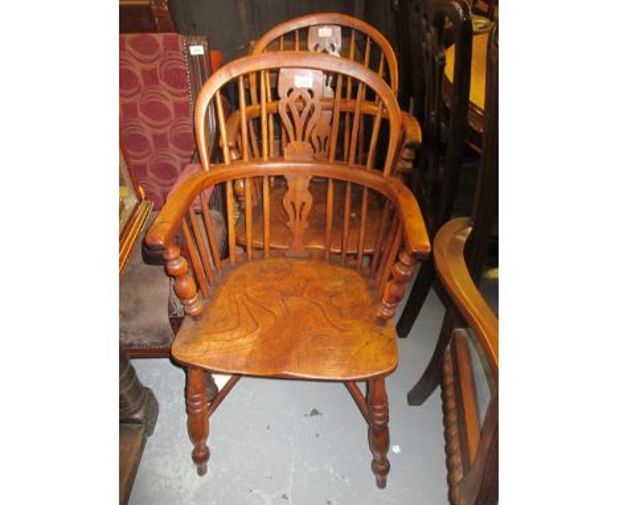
1. Say which is more distant from the camera: the elm chair seat at column 288, row 324 or the red upholstered chair at column 160, row 106. Reply in plain English.
Of the elm chair seat at column 288, row 324 and the red upholstered chair at column 160, row 106, the one with the larger depth is the red upholstered chair.
2. How far away from the viewer does the spot at pixel column 364, row 296 sit (metres)? Reply in plain English.
Looking through the camera, the spot at pixel column 364, row 296 is about 1.44 meters away.
3. Would you say the spot at pixel column 425, row 431 is behind the spot at pixel column 339, row 313, depth-wise, from the camera's view?
yep
